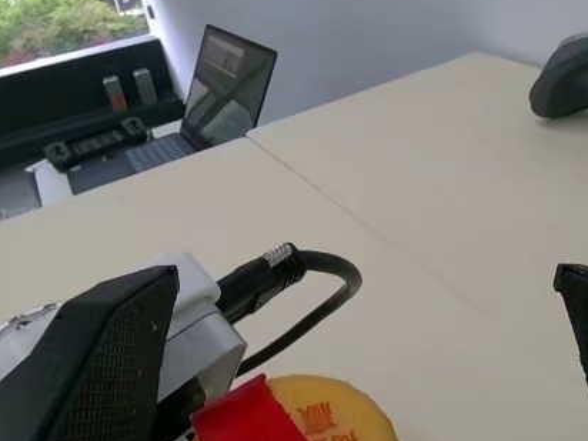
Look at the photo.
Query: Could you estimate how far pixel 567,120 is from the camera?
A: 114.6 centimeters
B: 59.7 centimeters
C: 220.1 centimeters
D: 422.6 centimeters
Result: B
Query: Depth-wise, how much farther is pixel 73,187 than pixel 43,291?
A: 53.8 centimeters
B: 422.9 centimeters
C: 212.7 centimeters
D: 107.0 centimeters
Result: A
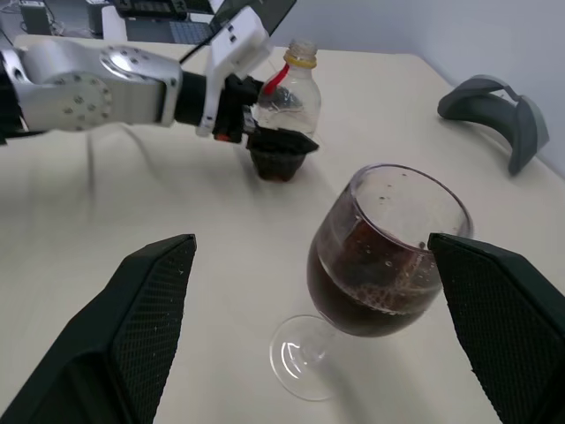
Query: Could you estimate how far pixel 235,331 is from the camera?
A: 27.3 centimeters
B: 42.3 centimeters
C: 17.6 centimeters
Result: A
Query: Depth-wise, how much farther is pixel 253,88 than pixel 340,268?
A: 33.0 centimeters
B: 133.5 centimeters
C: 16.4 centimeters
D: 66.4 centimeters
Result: C
